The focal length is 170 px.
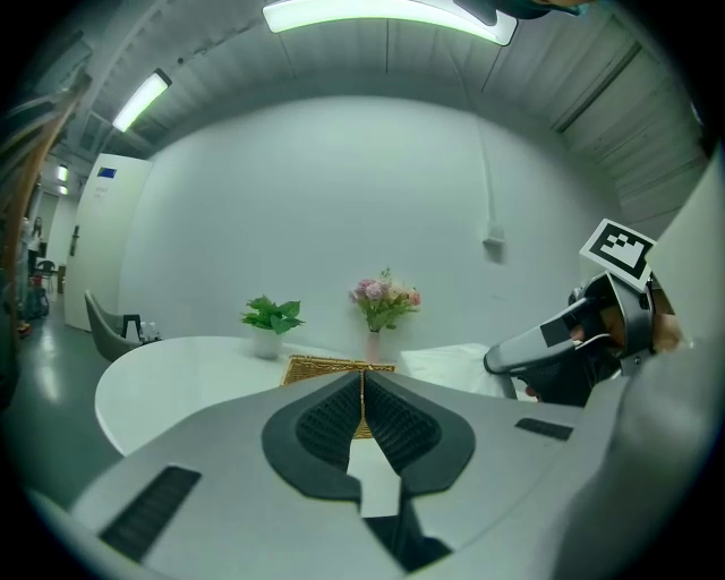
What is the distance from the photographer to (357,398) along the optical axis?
0.323 feet

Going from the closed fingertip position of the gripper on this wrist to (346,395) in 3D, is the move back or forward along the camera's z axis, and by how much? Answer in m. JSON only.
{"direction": "back", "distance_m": 0.021}

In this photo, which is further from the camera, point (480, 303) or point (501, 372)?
point (480, 303)

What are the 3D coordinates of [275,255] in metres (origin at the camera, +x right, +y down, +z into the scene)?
(-0.380, -0.146, 0.697)

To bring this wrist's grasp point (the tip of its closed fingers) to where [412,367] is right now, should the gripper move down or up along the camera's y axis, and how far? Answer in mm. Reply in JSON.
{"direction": "down", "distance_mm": 21}

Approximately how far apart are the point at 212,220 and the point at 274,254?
508mm

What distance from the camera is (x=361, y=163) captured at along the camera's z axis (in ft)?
2.282

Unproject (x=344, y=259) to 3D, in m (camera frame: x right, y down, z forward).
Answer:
(-0.071, -0.116, 0.680)

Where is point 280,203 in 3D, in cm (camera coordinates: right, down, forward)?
(-38.4, -40.1, 70.9)

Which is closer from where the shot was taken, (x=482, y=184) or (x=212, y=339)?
(x=212, y=339)

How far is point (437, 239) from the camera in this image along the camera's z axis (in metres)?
0.663

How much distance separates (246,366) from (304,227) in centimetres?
57.2

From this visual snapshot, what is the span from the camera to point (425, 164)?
0.681m

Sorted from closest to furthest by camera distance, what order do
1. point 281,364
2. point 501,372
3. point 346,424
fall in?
1. point 346,424
2. point 501,372
3. point 281,364

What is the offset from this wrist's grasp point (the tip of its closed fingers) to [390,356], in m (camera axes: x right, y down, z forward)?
(0.102, 0.215, 0.538)

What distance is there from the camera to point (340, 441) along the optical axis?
2.99 inches

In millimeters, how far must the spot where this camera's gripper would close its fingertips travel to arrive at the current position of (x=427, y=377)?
61

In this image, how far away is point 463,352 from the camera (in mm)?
159

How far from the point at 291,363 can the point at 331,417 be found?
0.301 m

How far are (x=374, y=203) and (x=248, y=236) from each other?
23.83 inches

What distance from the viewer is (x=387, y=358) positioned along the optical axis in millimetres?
648

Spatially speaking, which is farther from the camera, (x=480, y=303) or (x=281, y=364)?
(x=480, y=303)

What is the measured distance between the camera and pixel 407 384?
0.287ft

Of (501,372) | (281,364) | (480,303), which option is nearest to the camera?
(501,372)

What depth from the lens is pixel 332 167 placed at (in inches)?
27.68

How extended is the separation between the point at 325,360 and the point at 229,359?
0.307m

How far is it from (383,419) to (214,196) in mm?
1265
